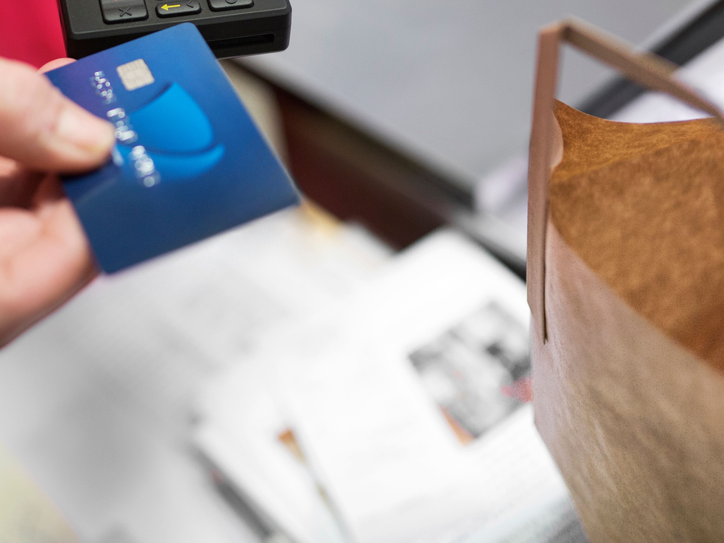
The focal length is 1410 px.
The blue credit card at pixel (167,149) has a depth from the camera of forty centimetres.
